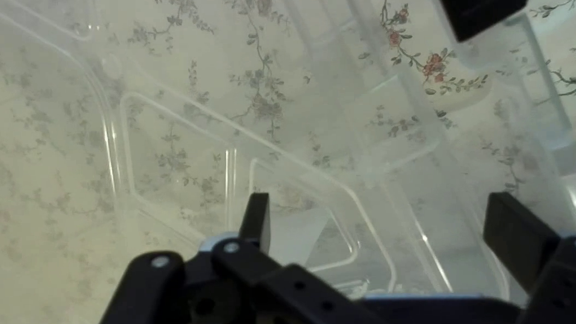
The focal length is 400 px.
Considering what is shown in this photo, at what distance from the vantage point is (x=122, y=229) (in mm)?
715

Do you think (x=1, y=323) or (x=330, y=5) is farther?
(x=1, y=323)

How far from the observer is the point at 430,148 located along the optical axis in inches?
17.31

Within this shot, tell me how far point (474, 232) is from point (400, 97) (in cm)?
17.7

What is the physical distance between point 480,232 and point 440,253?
55mm

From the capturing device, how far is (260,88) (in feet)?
1.649

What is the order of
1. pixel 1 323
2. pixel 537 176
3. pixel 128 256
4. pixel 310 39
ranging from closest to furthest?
pixel 537 176
pixel 310 39
pixel 128 256
pixel 1 323

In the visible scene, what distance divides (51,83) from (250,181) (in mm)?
358

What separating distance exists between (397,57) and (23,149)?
0.668 m

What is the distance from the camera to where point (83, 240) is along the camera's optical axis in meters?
0.772

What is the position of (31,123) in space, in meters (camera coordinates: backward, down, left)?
(-0.696, -0.066, 0.432)

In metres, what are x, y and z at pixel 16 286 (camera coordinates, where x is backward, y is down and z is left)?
(-0.933, 0.279, 0.610)

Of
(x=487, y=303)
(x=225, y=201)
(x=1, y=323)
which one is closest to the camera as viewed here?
(x=487, y=303)

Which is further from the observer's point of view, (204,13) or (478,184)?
(204,13)

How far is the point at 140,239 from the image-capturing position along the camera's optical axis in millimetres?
706

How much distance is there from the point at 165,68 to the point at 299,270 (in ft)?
1.658

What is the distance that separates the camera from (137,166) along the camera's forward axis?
642 mm

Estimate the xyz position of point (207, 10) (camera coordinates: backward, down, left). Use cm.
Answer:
(-48.9, -18.4, 9.7)

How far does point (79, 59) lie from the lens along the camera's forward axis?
1.967 feet

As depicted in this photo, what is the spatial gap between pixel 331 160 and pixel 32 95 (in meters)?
0.509

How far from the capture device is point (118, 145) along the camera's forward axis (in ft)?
2.094

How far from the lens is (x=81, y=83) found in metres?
0.617

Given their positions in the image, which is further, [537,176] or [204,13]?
[204,13]
